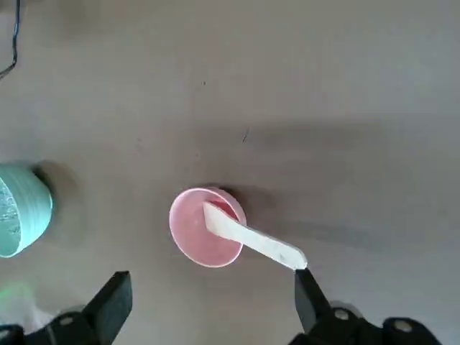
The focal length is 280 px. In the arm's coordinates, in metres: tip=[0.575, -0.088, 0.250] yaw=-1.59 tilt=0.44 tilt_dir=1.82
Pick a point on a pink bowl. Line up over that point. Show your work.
Pink bowl: at (205, 248)
Spot straight below the gripper: (302, 174)
Gap right in the picture ≈ -0.137 m
Gap up in the picture ≈ -0.122 m
Picture right, in the arm's axes = (cos(yaw), sin(yaw)) = (cos(-1.59), sin(-1.59)) = (-0.019, -1.000)
Picture up, in the arm's axes = (-sin(yaw), cos(yaw)) = (1.000, -0.019)
Move = gap right × picture right + gap up × picture up = -0.137 × (-0.019, -1.000) + (-0.122) × (1.000, -0.019) = (-0.119, 0.139) m
Target = tip + move = (0.575, -0.088) + (-0.119, 0.139) = (0.456, 0.051) m
Length of the move = √((-0.119)² + 0.139²) = 0.183 m
Lined up to begin with (within 0.02 m)? 0.183 ≥ 0.02, so no
